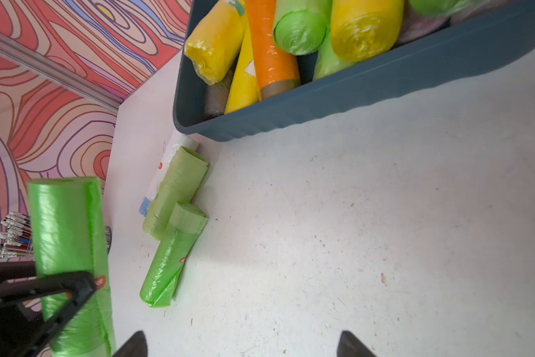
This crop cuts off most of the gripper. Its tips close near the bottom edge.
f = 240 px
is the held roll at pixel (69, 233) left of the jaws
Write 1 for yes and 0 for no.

1

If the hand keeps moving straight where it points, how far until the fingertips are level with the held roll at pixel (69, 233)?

0.073 metres

